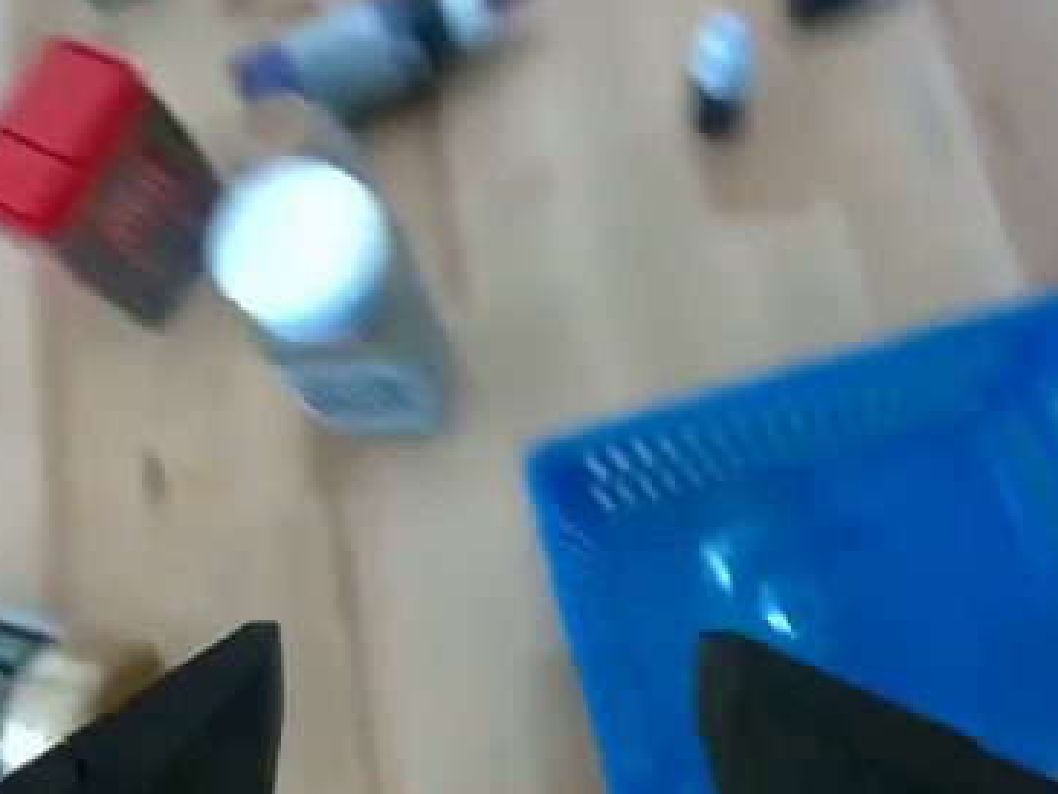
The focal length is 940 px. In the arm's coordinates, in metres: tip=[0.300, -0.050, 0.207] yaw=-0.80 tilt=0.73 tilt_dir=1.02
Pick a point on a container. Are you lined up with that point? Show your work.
Container: pixel (902, 508)
Going straight down, the gripper lands at: (575, 779)
Error right in the image ~ 0.106 m
Error up in the image ~ 0.079 m
Image right, in the arm's axes = (cos(yaw), sin(yaw)) = (cos(-0.80), sin(-0.80)) = (0.697, -0.717)
Image up, in the arm's axes = (-sin(yaw), cos(yaw)) = (0.717, 0.697)
Move = error right * image right + error up * image up = 0.106 * (0.697, -0.717) + 0.079 * (0.717, 0.697) = (0.131, -0.021) m
New position = tip + move = (0.300, -0.050) + (0.131, -0.021) = (0.431, -0.071) m
Distance to move = sqrt(0.131**2 + (-0.021)**2) = 0.133 m
Lined up (within 0.02 m)? 0.133 >= 0.02, so no
